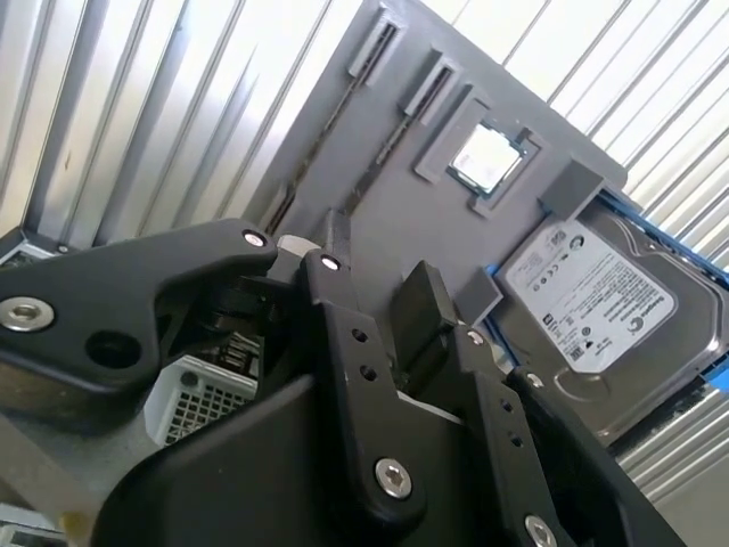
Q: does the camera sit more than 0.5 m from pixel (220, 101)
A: no
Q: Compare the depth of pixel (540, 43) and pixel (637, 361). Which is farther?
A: The farther one is pixel (540, 43).
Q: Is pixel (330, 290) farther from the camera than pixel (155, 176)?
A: no
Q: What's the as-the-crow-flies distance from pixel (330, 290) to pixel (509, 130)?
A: Estimated: 0.215 m.
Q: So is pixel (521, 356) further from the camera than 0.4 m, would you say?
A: no
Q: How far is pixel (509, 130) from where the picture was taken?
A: It's 0.273 m away.
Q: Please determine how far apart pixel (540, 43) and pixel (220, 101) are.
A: It comes to 0.188 m.
